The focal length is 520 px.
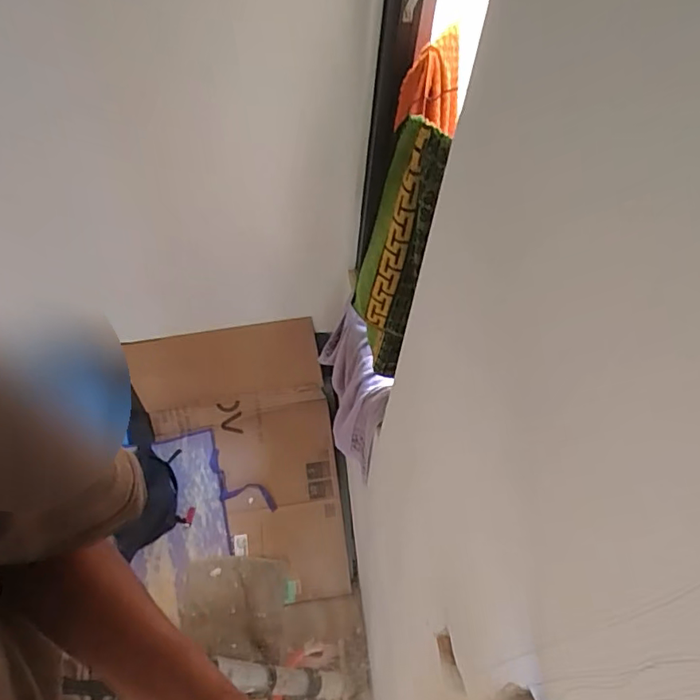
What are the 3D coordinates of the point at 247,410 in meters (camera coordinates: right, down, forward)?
(-0.454, 0.277, 2.289)

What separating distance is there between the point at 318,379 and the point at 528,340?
4.302ft

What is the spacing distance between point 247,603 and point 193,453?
648mm

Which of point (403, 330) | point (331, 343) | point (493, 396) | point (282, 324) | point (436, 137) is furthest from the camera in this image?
point (282, 324)

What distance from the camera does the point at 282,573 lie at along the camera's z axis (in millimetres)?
1978

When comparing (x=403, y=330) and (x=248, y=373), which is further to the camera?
(x=248, y=373)

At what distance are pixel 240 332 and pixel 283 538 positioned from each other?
866 mm

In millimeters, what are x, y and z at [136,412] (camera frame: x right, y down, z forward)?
(-938, 286, 2282)

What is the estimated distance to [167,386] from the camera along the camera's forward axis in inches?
89.25

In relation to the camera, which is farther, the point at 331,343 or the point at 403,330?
the point at 331,343

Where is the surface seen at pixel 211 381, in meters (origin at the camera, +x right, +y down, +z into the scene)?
(-0.604, 0.145, 2.272)

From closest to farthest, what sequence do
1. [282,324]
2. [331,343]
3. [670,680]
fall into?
[670,680]
[331,343]
[282,324]

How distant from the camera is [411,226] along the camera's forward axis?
3.345 feet

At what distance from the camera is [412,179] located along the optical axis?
37.75 inches

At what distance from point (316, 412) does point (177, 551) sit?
77.6 cm

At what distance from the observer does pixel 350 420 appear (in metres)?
1.627

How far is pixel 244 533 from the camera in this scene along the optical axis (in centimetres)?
206.1

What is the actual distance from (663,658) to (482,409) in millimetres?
798

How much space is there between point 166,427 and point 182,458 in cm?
18.8

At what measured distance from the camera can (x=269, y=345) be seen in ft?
7.213

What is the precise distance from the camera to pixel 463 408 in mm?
1161

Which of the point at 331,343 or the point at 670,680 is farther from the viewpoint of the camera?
the point at 331,343

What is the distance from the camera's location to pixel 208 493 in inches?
84.06
